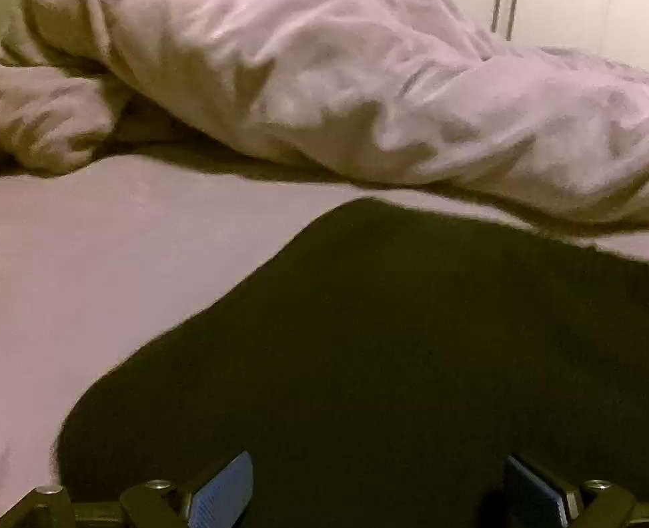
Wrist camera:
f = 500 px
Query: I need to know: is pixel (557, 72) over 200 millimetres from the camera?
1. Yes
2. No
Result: 1. Yes
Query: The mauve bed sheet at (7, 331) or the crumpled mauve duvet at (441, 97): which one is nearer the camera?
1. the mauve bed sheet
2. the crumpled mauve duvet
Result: 1. the mauve bed sheet
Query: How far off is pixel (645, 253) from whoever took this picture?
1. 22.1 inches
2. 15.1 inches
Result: 2. 15.1 inches
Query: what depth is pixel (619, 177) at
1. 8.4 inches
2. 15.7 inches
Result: 2. 15.7 inches
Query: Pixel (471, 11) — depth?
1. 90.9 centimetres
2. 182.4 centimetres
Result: 2. 182.4 centimetres
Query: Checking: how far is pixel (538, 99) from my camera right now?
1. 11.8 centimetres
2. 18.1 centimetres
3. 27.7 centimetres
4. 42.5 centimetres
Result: 4. 42.5 centimetres
